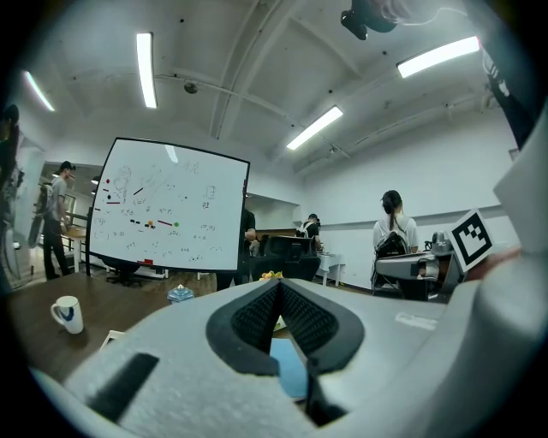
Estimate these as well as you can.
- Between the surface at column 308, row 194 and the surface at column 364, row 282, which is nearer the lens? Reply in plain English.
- It's the surface at column 364, row 282.
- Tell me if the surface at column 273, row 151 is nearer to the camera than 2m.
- No
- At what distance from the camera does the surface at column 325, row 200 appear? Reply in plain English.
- 3.25m from the camera.
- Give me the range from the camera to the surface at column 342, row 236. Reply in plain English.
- 2.78m.
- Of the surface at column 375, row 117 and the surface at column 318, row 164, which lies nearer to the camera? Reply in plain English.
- The surface at column 375, row 117, by the look of it.
